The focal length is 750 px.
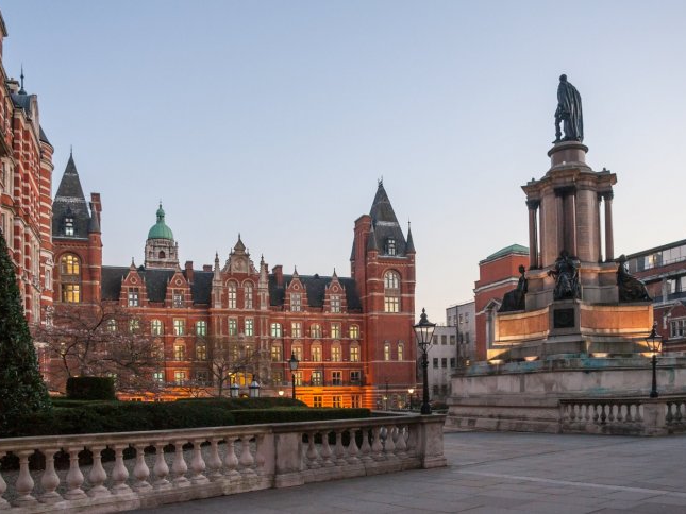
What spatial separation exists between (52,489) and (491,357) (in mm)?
22220

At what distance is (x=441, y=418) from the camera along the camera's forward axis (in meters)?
15.4

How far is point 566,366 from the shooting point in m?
25.2

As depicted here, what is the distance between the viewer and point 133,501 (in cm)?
1103

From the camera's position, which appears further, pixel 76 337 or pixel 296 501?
pixel 76 337

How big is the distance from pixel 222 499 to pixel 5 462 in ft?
18.2

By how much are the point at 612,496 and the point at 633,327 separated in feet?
61.7

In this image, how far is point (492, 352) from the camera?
30.4 metres

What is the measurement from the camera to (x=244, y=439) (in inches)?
502

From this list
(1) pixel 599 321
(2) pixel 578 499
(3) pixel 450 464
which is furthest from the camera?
(1) pixel 599 321

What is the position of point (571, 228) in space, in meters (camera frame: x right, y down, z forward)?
(9.10, -1.12, 30.06)

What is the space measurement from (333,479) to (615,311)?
18.4 m

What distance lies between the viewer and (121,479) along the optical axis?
10965 mm

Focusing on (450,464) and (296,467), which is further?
(450,464)

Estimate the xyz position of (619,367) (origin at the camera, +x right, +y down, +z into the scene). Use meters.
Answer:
(9.31, 3.74, 25.44)

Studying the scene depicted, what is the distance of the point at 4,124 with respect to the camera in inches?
1744

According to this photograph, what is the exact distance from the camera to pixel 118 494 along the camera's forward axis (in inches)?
430

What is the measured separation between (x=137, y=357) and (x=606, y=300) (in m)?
28.8

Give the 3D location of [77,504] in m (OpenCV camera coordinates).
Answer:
(-3.67, 3.43, 10.40)

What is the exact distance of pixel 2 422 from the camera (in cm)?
1246

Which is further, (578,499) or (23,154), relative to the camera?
(23,154)

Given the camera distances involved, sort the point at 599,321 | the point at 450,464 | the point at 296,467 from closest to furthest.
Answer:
the point at 296,467 → the point at 450,464 → the point at 599,321

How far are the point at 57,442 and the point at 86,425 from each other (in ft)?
13.3
